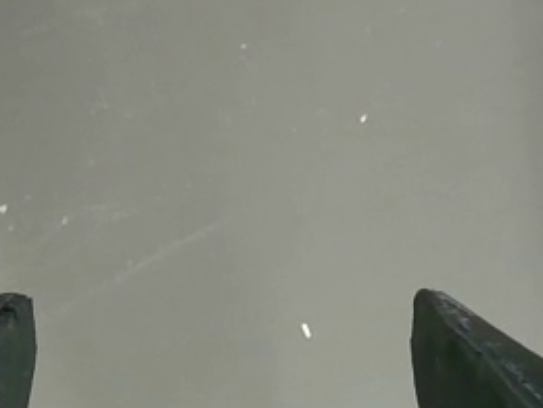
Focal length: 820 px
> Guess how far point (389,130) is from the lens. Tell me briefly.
Close to 13.4 inches.
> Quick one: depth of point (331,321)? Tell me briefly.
13.8 inches.
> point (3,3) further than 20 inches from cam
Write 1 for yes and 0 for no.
0
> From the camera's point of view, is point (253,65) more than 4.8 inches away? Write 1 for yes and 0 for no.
1
